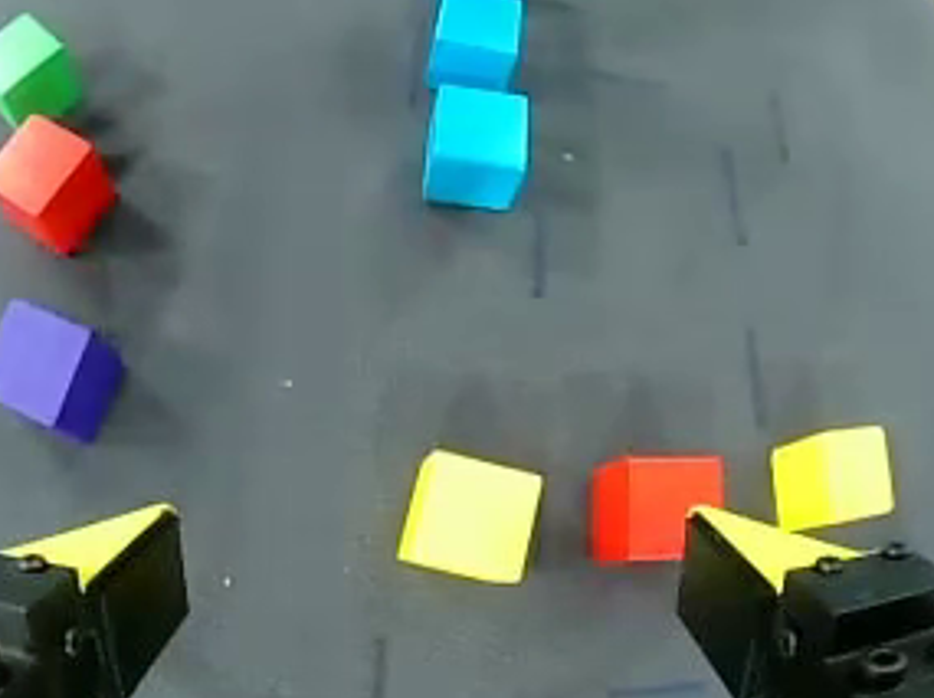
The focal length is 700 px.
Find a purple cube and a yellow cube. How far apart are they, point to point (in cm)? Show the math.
Purple cube: at (54, 371), depth ≈ 16.6 cm
Yellow cube: at (476, 509), depth ≈ 17.3 cm
Difference in the image plane ≈ 12.1 cm
Depth difference = 17.3 - 16.6 = 0.7 cm
Straight-line distance = √(difference in the image plane² + depth difference²) = √(12.1² + 0.7²) = 12.1 cm
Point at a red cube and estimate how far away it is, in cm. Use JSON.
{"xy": [47, 175], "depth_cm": 18.8}
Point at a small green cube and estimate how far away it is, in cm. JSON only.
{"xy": [24, 67], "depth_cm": 20.2}
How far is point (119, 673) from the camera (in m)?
0.07
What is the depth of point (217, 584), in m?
0.18
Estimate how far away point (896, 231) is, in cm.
27.6
